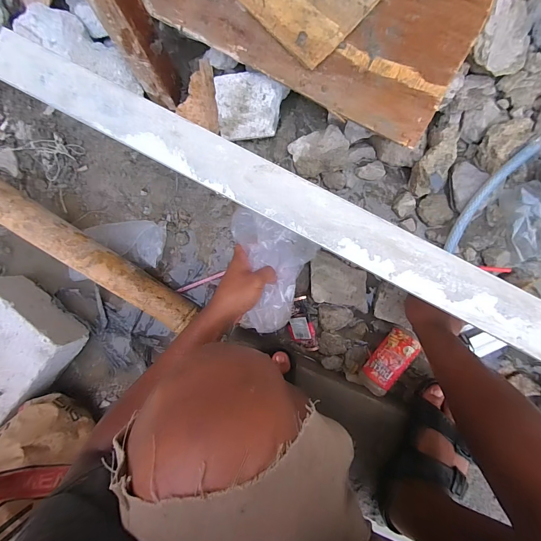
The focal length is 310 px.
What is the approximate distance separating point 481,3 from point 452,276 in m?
0.426

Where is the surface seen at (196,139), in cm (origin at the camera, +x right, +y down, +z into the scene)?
(-7.4, -13.2, 31.0)

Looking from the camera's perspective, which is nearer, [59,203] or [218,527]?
[218,527]

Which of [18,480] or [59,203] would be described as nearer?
[18,480]

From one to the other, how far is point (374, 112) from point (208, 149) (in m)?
0.281

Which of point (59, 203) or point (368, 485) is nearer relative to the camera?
point (368, 485)

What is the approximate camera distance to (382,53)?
0.450 m

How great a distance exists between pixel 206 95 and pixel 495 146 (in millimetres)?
500

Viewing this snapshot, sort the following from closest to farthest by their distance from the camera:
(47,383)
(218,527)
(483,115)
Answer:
(218,527)
(483,115)
(47,383)

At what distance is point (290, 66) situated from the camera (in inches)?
18.22

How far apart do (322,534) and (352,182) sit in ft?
1.606

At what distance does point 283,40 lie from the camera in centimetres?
45.5

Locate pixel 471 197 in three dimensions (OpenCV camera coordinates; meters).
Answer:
(0.339, -0.123, 0.519)

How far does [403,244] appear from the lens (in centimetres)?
29.7

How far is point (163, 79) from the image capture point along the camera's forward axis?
0.526 m

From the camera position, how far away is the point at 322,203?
0.301 meters

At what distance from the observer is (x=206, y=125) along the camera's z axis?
57.2cm

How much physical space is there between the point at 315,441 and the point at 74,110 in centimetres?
38.8

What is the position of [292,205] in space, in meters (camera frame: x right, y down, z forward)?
(0.021, -0.064, 0.304)

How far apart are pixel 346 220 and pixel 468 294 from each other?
134 mm

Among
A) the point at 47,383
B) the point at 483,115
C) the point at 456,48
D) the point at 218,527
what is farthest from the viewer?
the point at 47,383

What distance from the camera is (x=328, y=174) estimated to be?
547mm

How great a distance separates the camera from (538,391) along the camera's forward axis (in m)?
0.541
